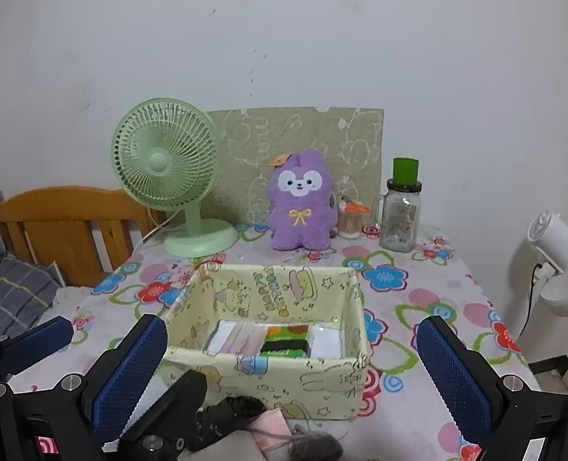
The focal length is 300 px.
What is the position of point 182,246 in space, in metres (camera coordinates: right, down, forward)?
(-0.216, 0.035, 0.617)

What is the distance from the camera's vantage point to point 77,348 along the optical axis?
1.133ft

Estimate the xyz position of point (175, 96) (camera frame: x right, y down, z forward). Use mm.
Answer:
(-265, -328, 655)

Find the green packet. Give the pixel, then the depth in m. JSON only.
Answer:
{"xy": [286, 339], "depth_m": 0.335}

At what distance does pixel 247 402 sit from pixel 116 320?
0.301m

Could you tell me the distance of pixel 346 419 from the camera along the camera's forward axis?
0.257 m

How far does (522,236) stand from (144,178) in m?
0.962

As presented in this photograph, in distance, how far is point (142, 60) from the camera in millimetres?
621

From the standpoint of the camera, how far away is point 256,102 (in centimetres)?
64.7

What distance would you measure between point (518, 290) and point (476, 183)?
0.416 m

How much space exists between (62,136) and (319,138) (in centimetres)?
77.4

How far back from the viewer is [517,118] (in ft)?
1.837

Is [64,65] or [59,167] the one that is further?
[59,167]

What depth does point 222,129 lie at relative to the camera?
680 millimetres

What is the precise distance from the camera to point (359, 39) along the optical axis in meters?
0.559

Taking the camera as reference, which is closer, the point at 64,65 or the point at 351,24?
the point at 351,24

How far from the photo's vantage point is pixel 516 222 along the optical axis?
663 mm

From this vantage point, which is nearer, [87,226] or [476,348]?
[476,348]
